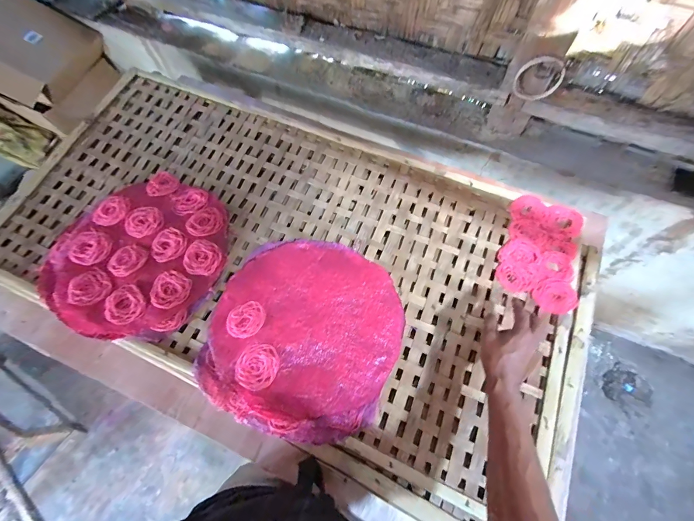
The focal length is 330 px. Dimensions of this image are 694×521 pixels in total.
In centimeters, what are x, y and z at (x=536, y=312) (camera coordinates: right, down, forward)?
(36.6, 10.1, 63.9)

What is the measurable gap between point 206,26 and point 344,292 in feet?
2.788

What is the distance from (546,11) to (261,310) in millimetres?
727

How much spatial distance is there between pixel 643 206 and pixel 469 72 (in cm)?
50.7

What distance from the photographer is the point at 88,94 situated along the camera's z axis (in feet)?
3.462

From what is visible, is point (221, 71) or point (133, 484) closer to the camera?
point (221, 71)

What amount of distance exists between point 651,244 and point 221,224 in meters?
1.065

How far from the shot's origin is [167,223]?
0.707m

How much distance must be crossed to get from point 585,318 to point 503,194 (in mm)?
299

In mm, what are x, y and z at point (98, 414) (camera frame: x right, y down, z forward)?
(-910, 564, 1212)

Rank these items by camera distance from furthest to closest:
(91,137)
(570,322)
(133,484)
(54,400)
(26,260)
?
(54,400) → (133,484) → (91,137) → (26,260) → (570,322)

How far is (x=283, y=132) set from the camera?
804 millimetres

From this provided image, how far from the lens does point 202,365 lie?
597 millimetres

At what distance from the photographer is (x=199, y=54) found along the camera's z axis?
93.1 cm

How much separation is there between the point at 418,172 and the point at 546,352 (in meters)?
0.450

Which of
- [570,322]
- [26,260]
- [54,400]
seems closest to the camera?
[570,322]

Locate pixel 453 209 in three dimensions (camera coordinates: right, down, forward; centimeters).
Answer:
(23.6, -11.2, 73.1)

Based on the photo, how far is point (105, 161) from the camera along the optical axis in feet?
2.527

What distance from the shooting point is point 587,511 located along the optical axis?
111.0 cm

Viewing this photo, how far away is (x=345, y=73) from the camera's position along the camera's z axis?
890 mm

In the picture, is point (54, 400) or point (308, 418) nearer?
point (308, 418)

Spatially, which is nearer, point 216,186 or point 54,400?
point 216,186

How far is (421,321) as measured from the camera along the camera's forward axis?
0.639 metres
